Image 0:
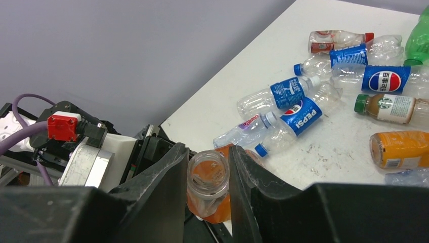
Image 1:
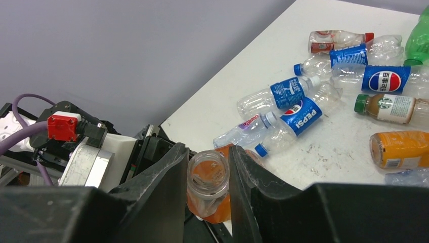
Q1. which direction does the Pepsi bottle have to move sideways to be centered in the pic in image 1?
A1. left

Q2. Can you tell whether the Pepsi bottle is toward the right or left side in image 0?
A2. right

